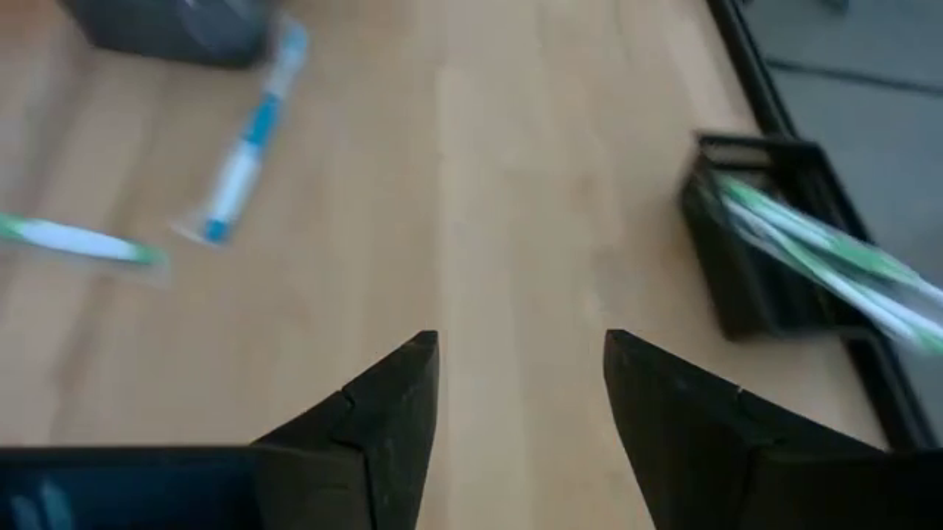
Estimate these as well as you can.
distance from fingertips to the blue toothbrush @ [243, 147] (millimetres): 285
